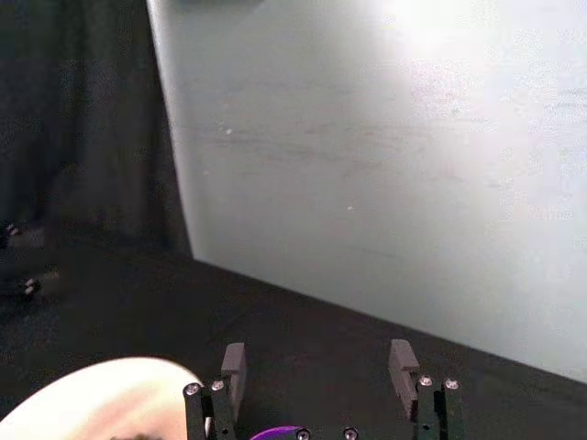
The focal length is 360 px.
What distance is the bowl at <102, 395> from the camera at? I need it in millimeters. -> 277 mm
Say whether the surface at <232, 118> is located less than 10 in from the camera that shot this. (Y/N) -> N
